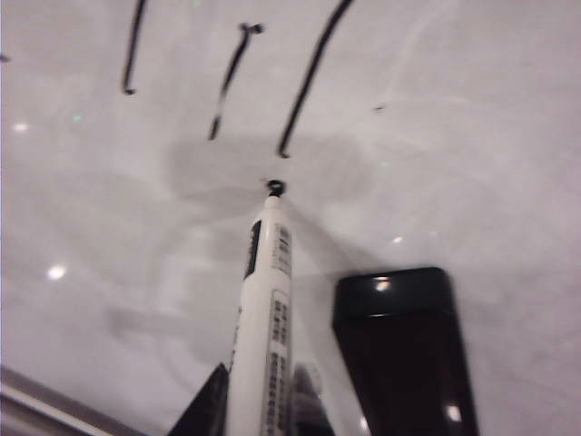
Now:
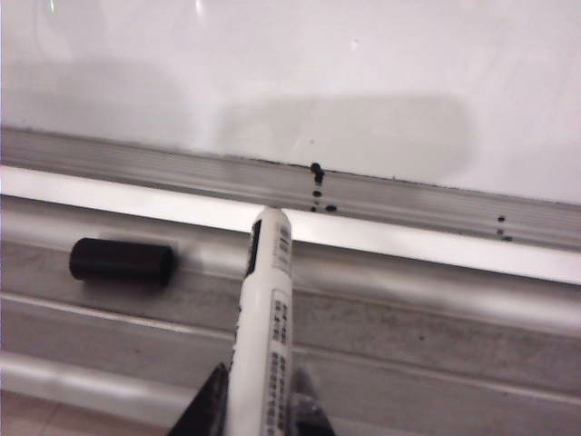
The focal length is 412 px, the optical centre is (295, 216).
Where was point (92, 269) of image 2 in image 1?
out of view
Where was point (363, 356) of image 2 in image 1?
out of view
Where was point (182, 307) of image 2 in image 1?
out of view
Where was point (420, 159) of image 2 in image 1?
out of view
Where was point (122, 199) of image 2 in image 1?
out of view
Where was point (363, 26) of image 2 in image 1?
out of view
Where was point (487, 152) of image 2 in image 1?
out of view
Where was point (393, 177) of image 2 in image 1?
out of view
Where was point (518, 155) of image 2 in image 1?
out of view
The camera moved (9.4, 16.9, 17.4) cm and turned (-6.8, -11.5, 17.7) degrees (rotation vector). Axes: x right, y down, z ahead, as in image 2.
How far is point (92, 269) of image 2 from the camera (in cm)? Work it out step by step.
In image 1: out of view, so can't triangulate
Depth ≈ 14.4 cm
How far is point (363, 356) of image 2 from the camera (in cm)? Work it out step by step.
In image 1: out of view, so can't triangulate
Depth ≈ 13.2 cm
